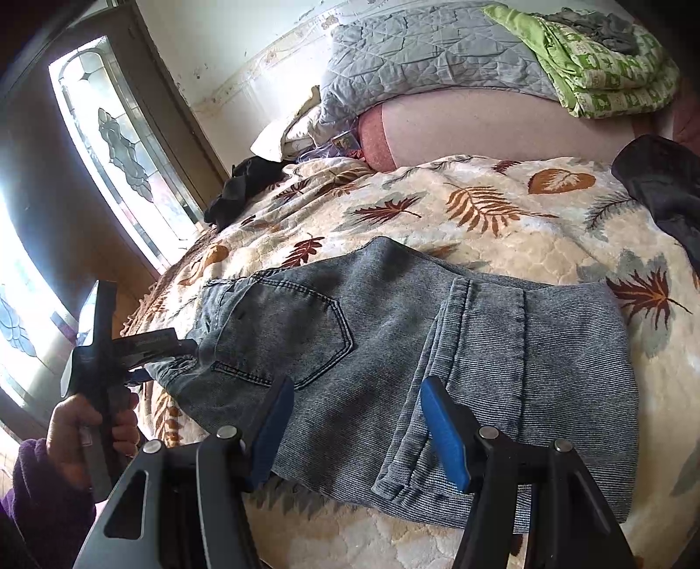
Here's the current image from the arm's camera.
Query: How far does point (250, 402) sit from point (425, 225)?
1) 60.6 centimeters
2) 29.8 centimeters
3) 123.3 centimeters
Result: 2)
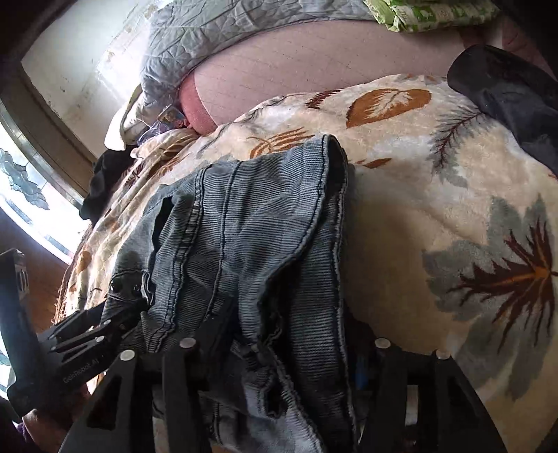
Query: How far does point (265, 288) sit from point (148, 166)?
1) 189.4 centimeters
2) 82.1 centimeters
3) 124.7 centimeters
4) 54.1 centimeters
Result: 4)
